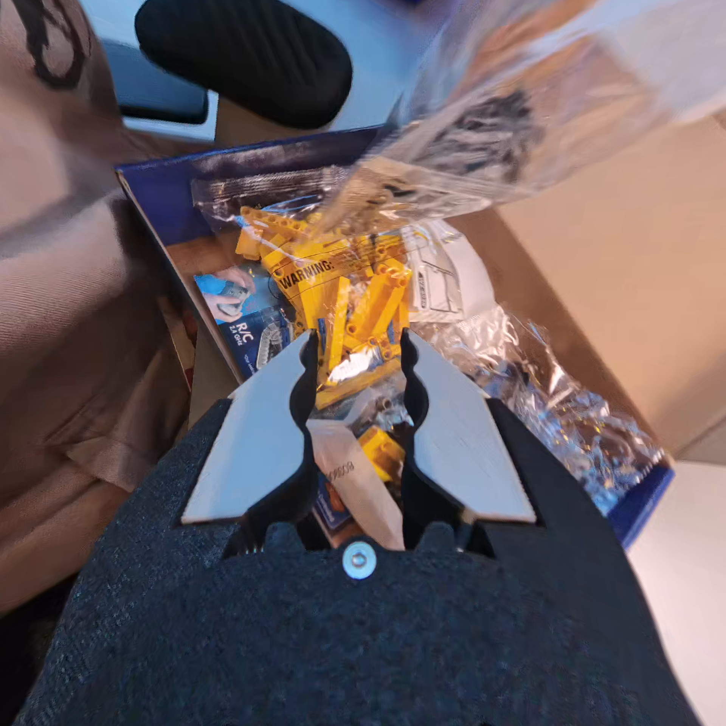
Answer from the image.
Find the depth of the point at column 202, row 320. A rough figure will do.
The distance from the camera to the point at column 202, row 320 is 21 cm.
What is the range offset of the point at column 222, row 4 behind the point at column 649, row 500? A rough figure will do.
The point at column 222, row 4 is farther from the camera than the point at column 649, row 500 by 8 cm.
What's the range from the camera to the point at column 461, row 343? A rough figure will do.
The range from the camera to the point at column 461, row 343 is 23 cm.
